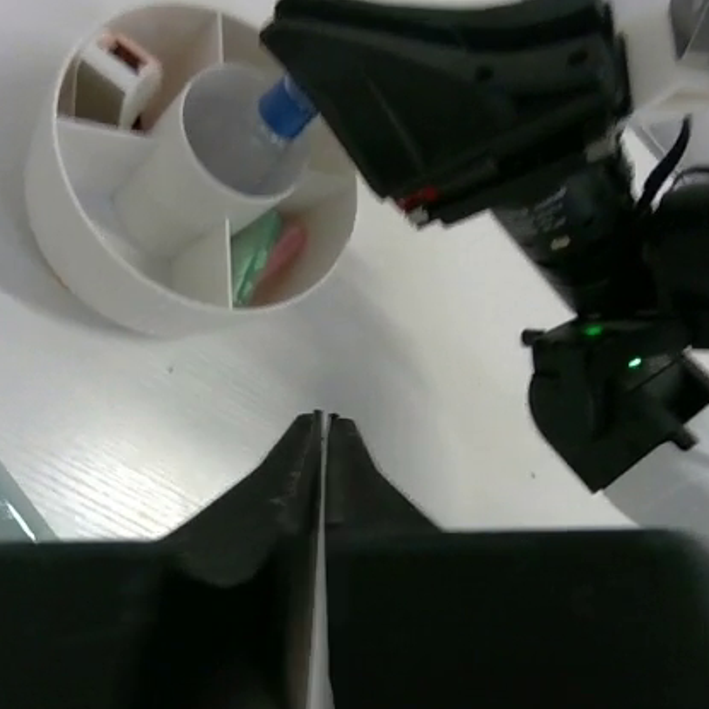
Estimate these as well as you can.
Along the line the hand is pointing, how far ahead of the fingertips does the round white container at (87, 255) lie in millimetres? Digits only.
130
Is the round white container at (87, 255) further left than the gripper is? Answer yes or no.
Yes.
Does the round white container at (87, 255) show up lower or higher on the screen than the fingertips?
Higher.
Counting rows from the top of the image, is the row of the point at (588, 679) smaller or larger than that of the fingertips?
Larger.
